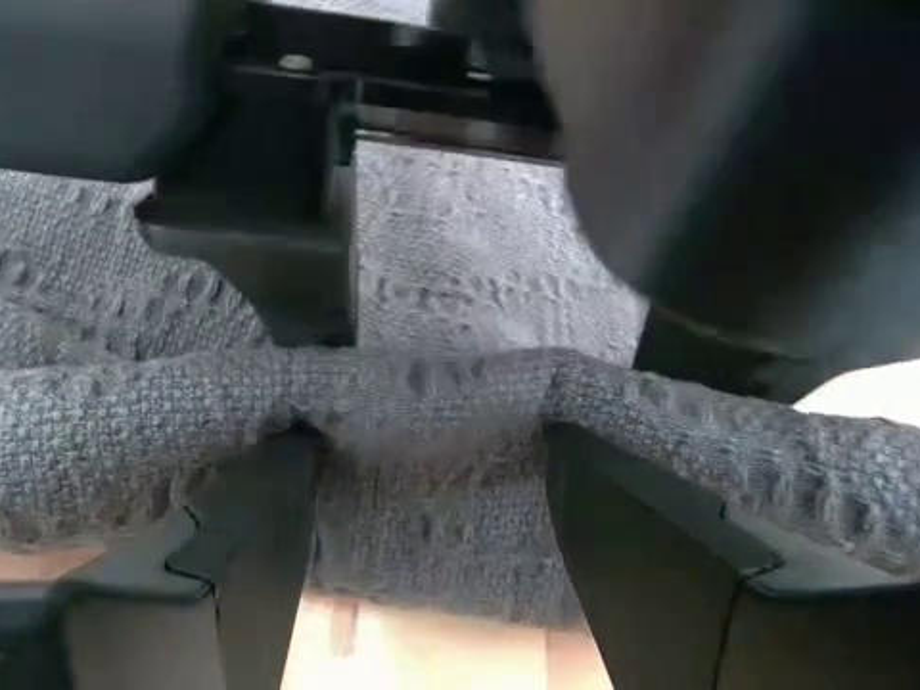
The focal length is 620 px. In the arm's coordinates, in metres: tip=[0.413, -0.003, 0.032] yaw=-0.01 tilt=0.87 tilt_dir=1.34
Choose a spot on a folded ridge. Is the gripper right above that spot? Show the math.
Folded ridge: pixel (418, 393)
Going straight down, the gripper lands at: (440, 453)
Gap right in the image ≈ -0.005 m
Gap up in the image ≈ 0.008 m
Image right, in the arm's axes = (cos(yaw), sin(yaw)) = (cos(-0.01), sin(-0.01)) = (1.000, -0.010)
Image up, in the arm's axes = (-sin(yaw), cos(yaw)) = (0.010, 1.000)
Move = gap right × image right + gap up × image up = -0.005 × (1.000, -0.010) + 0.008 × (0.010, 1.000) = (-0.005, 0.008) m
Target = tip + move = (0.413, -0.003) + (-0.005, 0.008) = (0.408, 0.005) m
Length of the move = √((-0.005)² + 0.008²) = 0.009 m
Lined up (within 0.02 m)? 0.009 < 0.02, so yes
